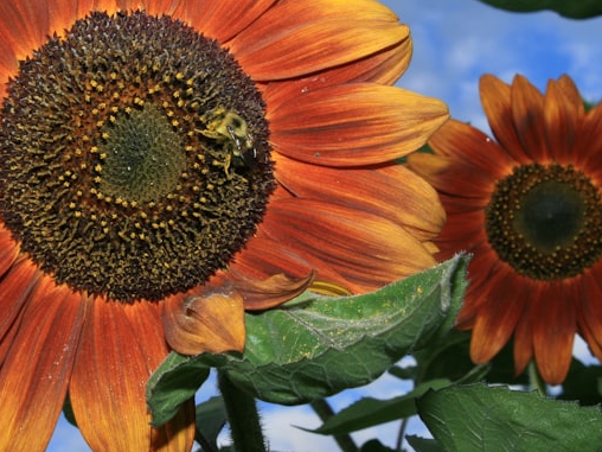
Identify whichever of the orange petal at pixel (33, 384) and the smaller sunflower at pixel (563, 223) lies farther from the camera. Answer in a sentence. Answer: Between the orange petal at pixel (33, 384) and the smaller sunflower at pixel (563, 223), the one lying at greater depth is the smaller sunflower.
